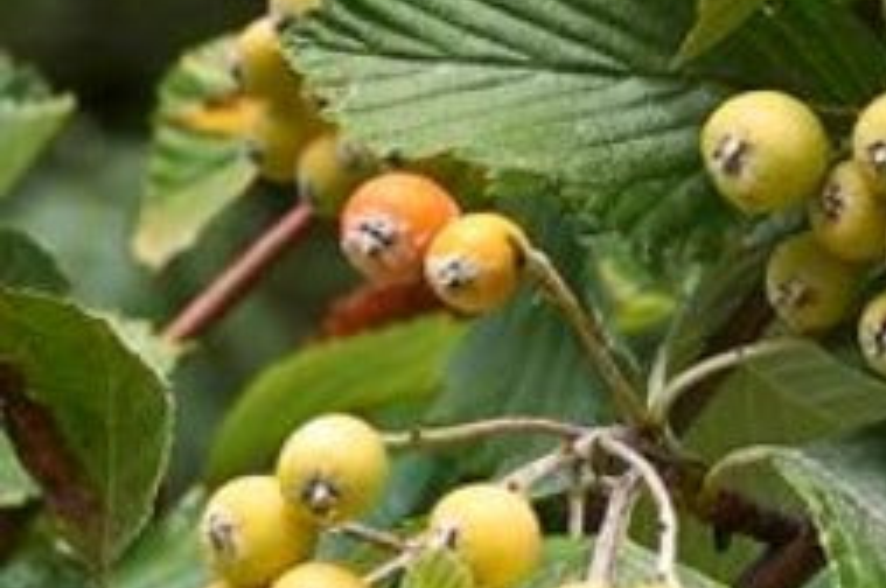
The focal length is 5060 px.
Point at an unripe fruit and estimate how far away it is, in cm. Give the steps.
Pixel: (765, 152)
Edges: (702, 134), (824, 166)
Apparent size = √((824 − 702)² + (166 − 134)²) = 126 px
Real size ≈ 1.2 cm
Distance = focal length × real size / apparent size = 5060 × 1.2 / 126 = 48.2 cm
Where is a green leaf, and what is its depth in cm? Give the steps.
Pixel: (565, 64)
Edges: (292, 43), (880, 85)
Apparent size = √((880 − 292)² + (85 − 43)²) = 589 px
Real size ≈ 5.7 cm
Distance = focal length × real size / apparent size = 5060 × 5.7 / 589 = 49.0 cm
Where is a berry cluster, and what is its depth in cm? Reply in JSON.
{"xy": [884, 229], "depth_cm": 47.6}
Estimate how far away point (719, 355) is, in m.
0.49
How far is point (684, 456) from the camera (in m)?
0.48
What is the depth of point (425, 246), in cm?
49.3
